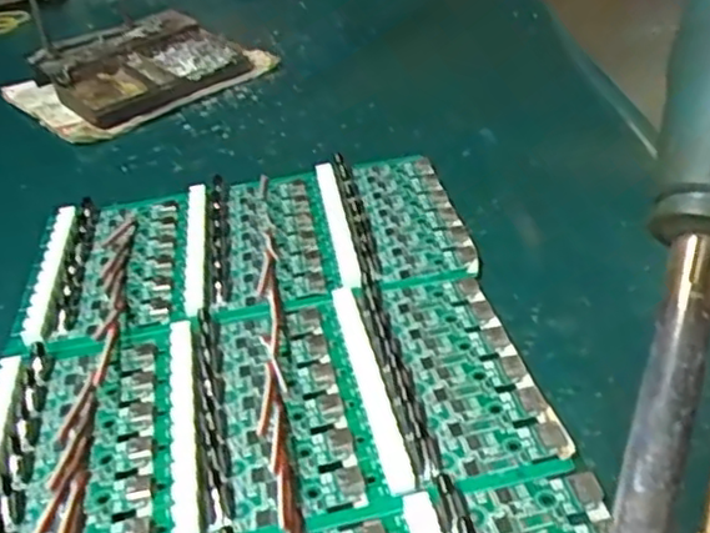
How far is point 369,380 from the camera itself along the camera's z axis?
26.3 cm

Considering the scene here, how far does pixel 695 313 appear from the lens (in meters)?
0.176

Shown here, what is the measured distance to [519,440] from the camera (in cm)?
24.2

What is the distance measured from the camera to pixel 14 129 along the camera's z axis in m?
0.464

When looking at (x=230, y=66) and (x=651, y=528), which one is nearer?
(x=651, y=528)

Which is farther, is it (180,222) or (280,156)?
(280,156)

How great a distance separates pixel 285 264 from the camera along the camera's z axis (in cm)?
32.7

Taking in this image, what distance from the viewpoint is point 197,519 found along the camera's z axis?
226mm

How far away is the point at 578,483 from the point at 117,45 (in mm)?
424

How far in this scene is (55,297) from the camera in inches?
12.69

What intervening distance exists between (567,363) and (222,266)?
0.146 metres

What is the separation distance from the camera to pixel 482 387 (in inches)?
10.28

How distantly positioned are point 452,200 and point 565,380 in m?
0.120

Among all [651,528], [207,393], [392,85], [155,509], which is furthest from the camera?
[392,85]

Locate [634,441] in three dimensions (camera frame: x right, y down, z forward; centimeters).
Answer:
(6.4, 4.0, 17.6)

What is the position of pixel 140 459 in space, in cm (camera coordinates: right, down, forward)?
(-6.9, 6.2, 24.9)

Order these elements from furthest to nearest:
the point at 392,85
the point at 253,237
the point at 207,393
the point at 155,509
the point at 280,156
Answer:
1. the point at 392,85
2. the point at 280,156
3. the point at 253,237
4. the point at 207,393
5. the point at 155,509

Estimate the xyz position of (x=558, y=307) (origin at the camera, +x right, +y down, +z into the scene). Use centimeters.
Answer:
(7.8, 1.6, 29.6)

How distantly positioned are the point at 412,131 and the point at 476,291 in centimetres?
14.7

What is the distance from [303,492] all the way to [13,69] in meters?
0.434

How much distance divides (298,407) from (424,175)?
15.6cm

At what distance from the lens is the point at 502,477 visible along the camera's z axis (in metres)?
0.231
